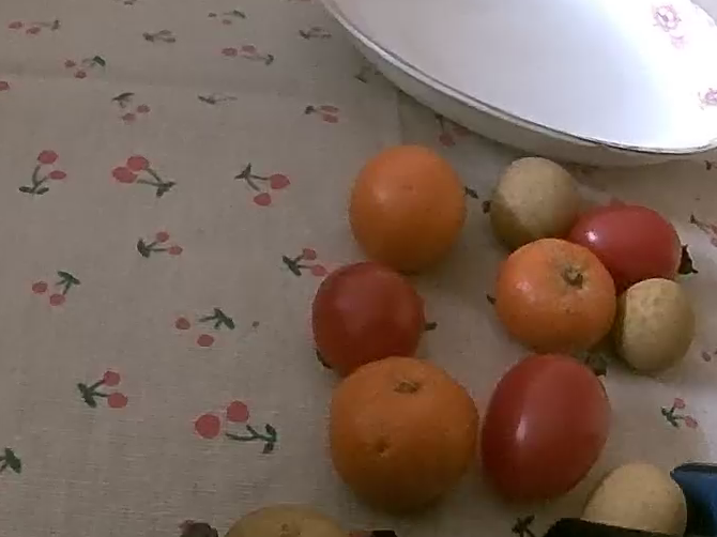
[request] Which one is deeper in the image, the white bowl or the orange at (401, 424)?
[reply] the white bowl
